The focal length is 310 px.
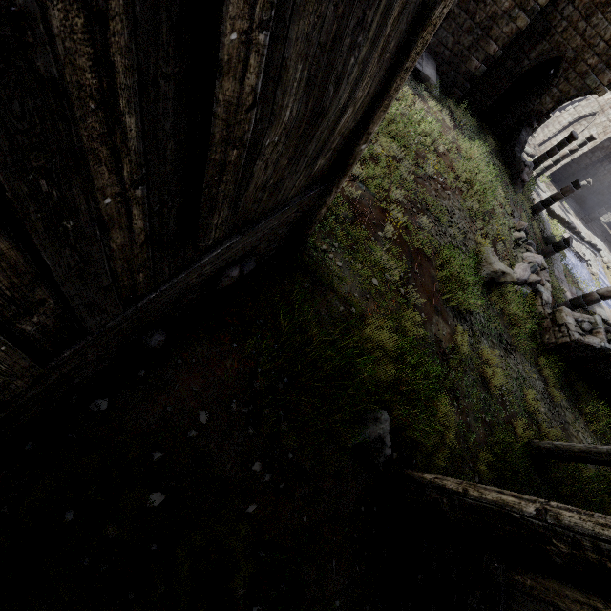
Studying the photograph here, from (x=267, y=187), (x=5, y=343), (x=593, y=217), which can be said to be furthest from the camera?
(x=593, y=217)

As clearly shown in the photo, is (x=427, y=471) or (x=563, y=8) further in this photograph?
(x=563, y=8)

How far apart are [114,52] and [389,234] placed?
590 cm

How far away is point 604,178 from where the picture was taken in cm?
2505

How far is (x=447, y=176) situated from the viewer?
10016 mm

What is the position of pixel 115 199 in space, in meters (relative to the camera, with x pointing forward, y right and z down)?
(1.21, -0.75, -0.42)

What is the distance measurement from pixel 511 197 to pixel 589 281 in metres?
11.9

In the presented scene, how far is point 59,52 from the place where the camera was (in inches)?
28.9

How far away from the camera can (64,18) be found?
694 millimetres

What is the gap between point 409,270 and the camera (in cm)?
623

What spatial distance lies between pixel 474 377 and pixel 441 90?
1523cm

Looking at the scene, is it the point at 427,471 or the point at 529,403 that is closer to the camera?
the point at 427,471

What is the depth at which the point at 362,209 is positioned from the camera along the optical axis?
6359mm

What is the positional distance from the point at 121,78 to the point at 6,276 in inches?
32.1

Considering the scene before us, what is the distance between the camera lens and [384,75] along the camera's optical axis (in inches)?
94.0

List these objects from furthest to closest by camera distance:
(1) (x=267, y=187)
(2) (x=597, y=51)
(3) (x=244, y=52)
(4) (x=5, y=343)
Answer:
(2) (x=597, y=51) → (1) (x=267, y=187) → (4) (x=5, y=343) → (3) (x=244, y=52)

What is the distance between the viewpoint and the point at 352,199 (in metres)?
6.35

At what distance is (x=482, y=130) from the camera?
17031 mm

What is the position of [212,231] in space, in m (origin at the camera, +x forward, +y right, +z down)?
(1.87, -0.57, -0.45)

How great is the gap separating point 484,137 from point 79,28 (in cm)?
2128

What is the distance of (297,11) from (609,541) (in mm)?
4462

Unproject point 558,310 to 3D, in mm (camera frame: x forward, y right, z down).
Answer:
(11297, 9338, 194)

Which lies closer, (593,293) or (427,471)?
(427,471)
